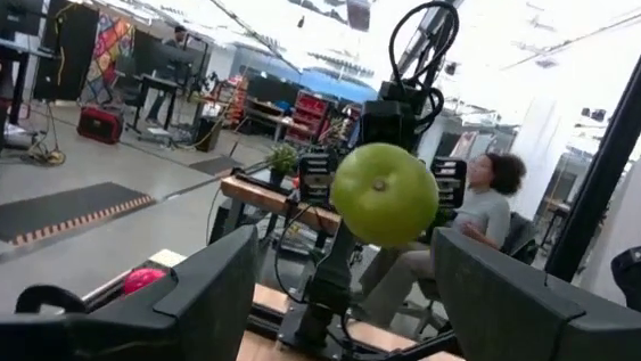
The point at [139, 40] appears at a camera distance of 504 cm.
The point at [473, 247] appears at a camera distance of 9 cm.
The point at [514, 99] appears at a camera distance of 471 cm.
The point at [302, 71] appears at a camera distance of 525 cm.
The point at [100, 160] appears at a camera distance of 399 cm.
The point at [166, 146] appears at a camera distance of 534 cm.
